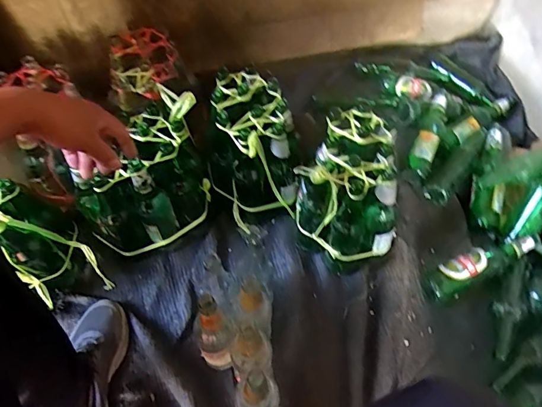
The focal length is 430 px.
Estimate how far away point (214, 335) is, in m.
0.70
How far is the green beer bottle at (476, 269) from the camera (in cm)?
90.1
